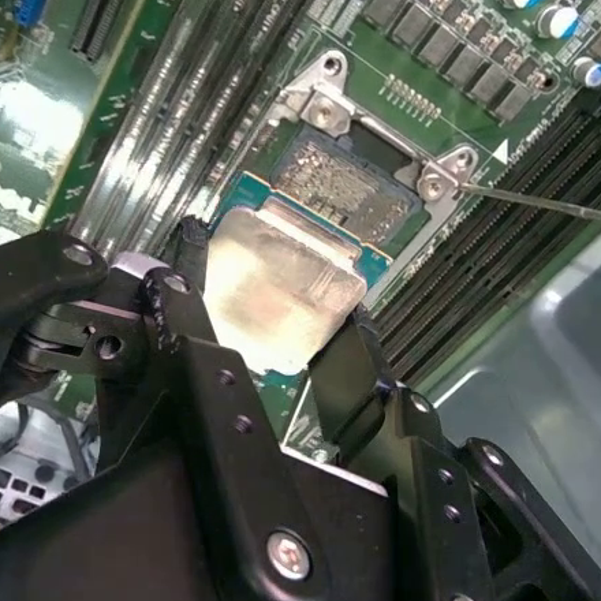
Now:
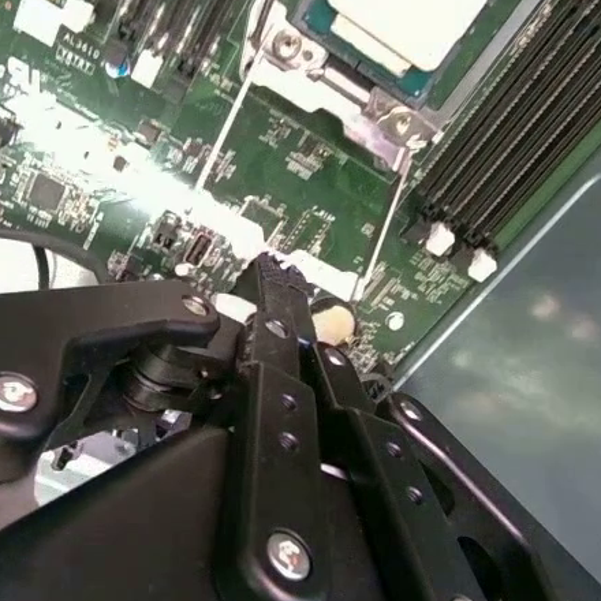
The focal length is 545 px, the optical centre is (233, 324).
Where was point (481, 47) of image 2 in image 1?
[377, 276]
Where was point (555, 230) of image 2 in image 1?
[444, 406]
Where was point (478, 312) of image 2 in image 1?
hidden
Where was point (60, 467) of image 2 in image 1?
out of view
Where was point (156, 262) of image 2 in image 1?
hidden
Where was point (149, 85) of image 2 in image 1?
hidden
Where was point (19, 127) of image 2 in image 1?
out of view
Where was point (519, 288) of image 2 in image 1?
hidden
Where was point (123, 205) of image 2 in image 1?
hidden
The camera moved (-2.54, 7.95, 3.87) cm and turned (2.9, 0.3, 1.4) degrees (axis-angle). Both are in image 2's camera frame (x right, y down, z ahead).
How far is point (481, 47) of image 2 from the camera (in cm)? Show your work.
Same point in image 1: (377, 276)
Lens distortion: small
Without the rotation = (377, 276) rotated by (-2.9, -0.3, -1.4) degrees = (373, 300)
Parallax in y = 300 − 47 = 253 px
Pixels from centre = 300 − 324 = -24 px
Depth = (focal length × move down − pixels from centre × move ahead) ÷ parallax = (545 × 7.95 − (-24) × 3.87) ÷ 253 = (4332.75 − (-92.88)) ÷ 253 = 4425.63 ÷ 253 = 17.5 cm
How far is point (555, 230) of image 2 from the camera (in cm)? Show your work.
Same point in image 1: (444, 406)
Lens distortion: small
Without the rotation = (444, 406) rotated by (-2.9, -0.3, -1.4) degrees = (445, 429)
Parallax in y = 429 − 230 = 199 px
Pixels from centre = 429 − 324 = 105 px
Depth = (focal length × move down − pixels from centre × move ahead) ÷ parallax = (545 × 7.95 − 105 × 3.87) ÷ 199 = (4332.75 − 406.35) ÷ 199 = 3926.4 ÷ 199 = 19.7 cm
